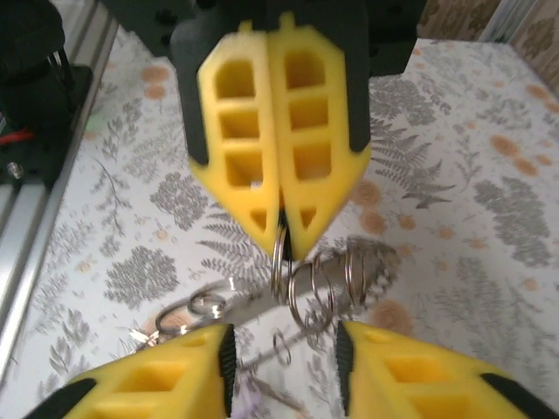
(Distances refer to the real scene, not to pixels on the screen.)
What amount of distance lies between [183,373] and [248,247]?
10.54 inches

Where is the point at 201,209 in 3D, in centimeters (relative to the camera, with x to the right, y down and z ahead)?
(-8.4, 0.0, 35.4)

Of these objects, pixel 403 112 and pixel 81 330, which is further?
pixel 403 112

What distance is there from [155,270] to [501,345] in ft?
1.058

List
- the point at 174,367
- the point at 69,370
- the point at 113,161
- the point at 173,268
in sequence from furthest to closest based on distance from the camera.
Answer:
the point at 113,161 → the point at 173,268 → the point at 69,370 → the point at 174,367

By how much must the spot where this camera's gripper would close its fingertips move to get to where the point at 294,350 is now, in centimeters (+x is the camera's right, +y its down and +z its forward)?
(0.9, 8.3, 19.1)

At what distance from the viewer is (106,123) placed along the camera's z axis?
1.342ft

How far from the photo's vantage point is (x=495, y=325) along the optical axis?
31.7 centimetres

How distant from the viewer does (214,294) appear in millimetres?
304

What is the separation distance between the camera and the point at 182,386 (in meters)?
0.062

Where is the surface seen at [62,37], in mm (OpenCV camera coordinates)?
(-215, -168, 330)

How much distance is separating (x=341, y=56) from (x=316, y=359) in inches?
10.05

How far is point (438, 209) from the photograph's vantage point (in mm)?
391

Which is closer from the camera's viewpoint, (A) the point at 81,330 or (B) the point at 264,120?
(B) the point at 264,120

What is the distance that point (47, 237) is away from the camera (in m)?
0.319

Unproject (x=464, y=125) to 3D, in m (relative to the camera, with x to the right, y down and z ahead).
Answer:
(0.263, -0.121, 0.488)

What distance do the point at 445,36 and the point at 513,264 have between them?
1.842 ft

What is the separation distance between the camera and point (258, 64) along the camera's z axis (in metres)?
0.089

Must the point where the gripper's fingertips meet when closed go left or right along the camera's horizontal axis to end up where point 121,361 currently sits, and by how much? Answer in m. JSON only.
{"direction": "left", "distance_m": 0.035}

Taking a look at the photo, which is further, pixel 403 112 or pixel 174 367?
pixel 403 112

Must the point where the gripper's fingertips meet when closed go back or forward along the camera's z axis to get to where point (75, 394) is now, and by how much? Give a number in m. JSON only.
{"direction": "back", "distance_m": 0.033}

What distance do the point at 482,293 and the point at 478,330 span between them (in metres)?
0.040

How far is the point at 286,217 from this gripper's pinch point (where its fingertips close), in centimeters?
3.3

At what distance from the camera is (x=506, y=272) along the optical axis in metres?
0.352

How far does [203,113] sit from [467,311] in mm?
327

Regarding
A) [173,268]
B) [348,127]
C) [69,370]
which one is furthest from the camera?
[173,268]

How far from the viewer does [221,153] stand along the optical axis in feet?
0.311
